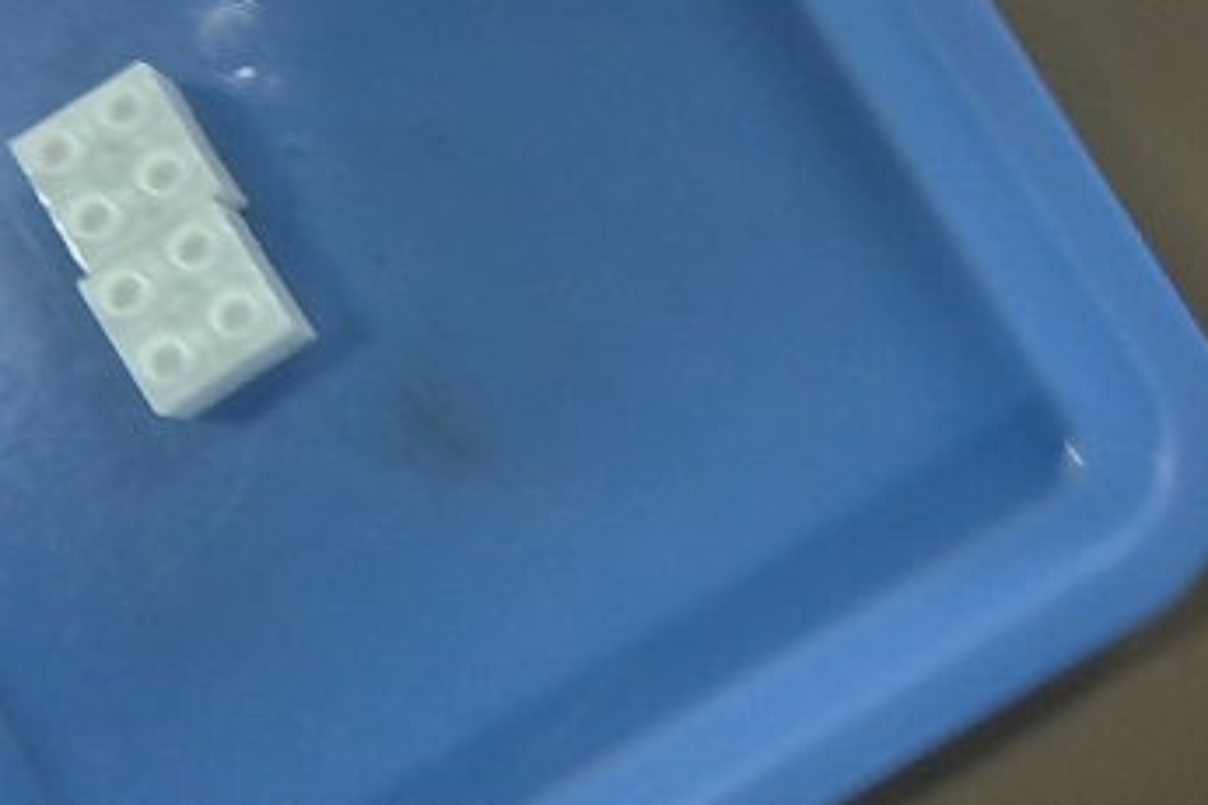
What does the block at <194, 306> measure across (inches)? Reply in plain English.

In reality, the block at <194, 306> is 1.3 in wide.

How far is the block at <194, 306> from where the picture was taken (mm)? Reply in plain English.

In camera coordinates, the block at <194, 306> has a depth of 310 mm.

